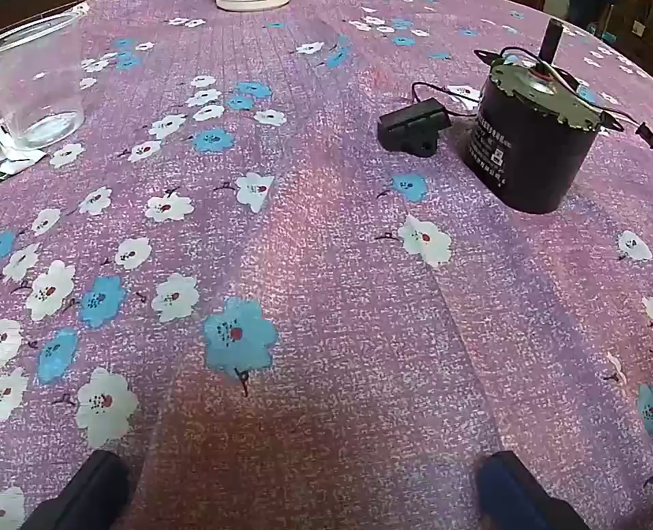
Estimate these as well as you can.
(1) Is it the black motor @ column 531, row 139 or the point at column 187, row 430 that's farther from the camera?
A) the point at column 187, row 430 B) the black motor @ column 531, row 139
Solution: B) the black motor @ column 531, row 139
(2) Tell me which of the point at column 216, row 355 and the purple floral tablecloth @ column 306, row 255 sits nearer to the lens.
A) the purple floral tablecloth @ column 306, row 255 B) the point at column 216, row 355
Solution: B) the point at column 216, row 355
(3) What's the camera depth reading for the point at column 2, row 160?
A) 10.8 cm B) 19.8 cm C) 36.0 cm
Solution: B) 19.8 cm
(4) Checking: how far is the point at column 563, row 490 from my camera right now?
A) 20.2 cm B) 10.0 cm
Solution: B) 10.0 cm
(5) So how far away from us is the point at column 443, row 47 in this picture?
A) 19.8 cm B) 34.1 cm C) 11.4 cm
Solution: B) 34.1 cm
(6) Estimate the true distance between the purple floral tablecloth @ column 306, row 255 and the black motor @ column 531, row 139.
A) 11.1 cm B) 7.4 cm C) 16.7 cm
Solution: A) 11.1 cm
